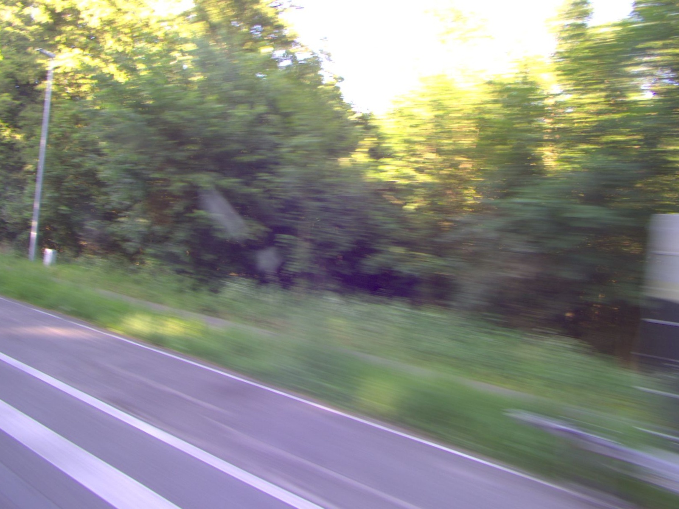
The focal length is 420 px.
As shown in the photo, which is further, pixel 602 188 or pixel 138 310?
pixel 138 310

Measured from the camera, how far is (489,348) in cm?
835

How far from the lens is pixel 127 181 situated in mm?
12931

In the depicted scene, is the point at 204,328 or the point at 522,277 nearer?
the point at 204,328

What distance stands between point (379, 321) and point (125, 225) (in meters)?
11.9

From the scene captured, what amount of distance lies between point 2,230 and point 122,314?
708 inches

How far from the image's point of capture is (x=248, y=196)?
12.8 meters

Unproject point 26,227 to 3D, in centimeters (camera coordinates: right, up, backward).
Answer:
(-1564, 128, -2014)

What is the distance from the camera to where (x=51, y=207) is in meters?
17.3

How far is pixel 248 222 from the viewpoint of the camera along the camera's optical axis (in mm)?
12739

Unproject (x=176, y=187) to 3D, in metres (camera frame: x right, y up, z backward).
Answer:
(-4.63, 1.83, -11.72)

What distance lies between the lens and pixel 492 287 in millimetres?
10072

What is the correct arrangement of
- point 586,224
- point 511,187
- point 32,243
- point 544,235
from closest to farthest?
point 586,224, point 544,235, point 511,187, point 32,243

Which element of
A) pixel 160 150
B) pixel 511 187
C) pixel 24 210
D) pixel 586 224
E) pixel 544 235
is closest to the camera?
pixel 586 224

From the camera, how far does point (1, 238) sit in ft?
67.8

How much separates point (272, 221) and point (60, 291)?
6.52 m

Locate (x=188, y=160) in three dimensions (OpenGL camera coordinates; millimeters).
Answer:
(-4795, 2869, -13104)

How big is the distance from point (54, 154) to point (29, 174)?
363cm

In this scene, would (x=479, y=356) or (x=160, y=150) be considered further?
(x=160, y=150)

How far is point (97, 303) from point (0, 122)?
56.9 feet

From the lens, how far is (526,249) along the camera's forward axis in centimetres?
883

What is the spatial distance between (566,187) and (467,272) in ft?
9.96

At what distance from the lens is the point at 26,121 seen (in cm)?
1949
